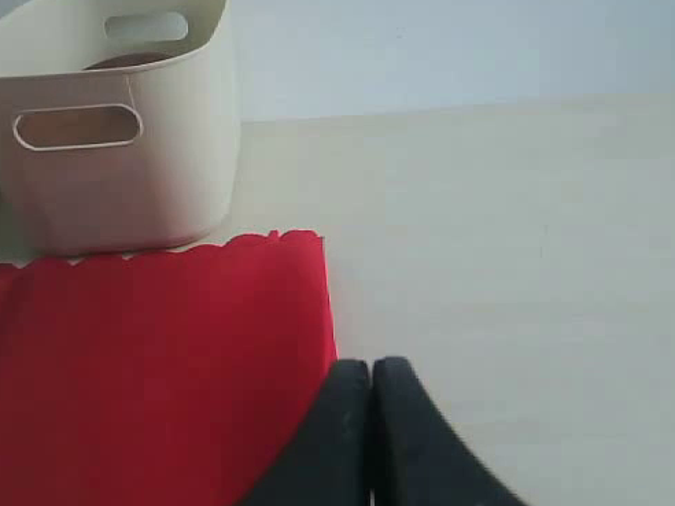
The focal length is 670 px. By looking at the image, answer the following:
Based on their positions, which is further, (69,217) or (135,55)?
(135,55)

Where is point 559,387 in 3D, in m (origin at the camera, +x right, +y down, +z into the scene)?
(0.121, 0.074, 0.372)

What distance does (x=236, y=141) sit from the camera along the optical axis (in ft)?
2.039

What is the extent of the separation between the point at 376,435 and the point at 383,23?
60.5 cm

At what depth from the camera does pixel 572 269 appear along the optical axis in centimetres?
46.0

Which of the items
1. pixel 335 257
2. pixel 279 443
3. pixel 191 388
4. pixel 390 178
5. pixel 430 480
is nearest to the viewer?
pixel 430 480

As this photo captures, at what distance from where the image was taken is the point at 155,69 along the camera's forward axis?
427mm

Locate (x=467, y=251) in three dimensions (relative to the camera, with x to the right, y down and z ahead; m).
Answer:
(0.093, -0.001, 0.485)

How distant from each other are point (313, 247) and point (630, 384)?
0.740 feet

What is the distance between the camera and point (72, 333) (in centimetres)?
43.2

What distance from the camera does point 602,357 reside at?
39.0 cm

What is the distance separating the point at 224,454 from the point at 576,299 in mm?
238

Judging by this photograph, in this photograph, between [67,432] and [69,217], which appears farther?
[69,217]

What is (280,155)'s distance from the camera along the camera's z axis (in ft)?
2.078

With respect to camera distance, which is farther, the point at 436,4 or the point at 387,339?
the point at 436,4

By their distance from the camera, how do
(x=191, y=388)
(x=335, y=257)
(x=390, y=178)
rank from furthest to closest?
(x=390, y=178), (x=335, y=257), (x=191, y=388)

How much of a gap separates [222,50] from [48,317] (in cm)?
22.8

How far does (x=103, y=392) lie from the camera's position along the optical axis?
0.388 m

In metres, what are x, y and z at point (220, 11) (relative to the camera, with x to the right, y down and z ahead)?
(-0.104, -0.215, 0.599)

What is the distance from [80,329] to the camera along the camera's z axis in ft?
1.425

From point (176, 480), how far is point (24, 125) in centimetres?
26.5

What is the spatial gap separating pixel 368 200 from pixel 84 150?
8.60 inches

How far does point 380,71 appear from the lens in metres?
0.678
